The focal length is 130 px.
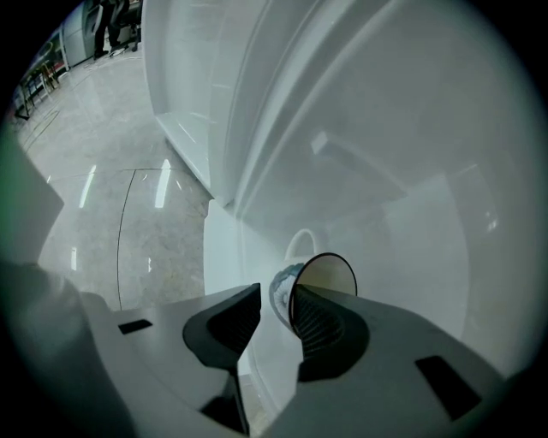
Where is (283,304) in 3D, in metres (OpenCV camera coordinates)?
(0.006, 0.073, 0.100)

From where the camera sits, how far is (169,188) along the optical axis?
0.22 m

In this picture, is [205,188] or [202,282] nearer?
[202,282]

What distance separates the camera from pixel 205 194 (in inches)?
9.73

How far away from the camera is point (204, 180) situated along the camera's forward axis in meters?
0.18

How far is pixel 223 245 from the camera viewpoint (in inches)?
7.61

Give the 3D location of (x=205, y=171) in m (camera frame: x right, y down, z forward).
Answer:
(-0.111, -0.076, 0.179)

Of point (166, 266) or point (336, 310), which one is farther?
point (166, 266)

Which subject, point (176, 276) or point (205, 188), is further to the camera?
point (205, 188)

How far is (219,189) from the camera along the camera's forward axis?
168 mm

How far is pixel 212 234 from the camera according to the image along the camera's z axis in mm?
191

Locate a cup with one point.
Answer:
[318, 273]

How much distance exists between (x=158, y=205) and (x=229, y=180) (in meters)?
0.18

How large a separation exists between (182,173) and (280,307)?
308 millimetres

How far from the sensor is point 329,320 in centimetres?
6.2

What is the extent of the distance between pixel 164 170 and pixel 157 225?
0.12 m

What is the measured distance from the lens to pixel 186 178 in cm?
23.9

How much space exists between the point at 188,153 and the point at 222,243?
16.2cm
